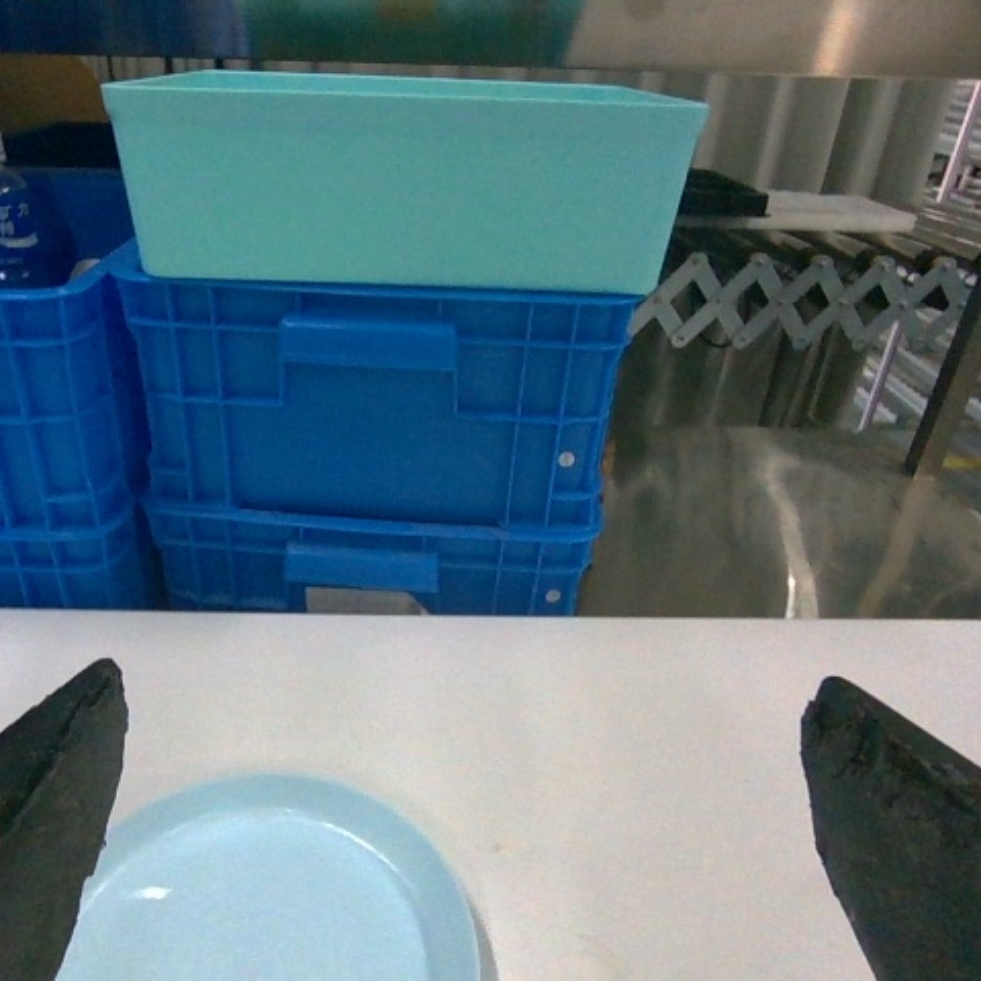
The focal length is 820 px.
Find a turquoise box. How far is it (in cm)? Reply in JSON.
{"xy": [397, 172], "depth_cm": 44.0}
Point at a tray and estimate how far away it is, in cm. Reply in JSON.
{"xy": [268, 883], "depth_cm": 36.5}
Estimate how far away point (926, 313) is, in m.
1.41
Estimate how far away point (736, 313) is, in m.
1.40
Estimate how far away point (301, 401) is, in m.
0.52
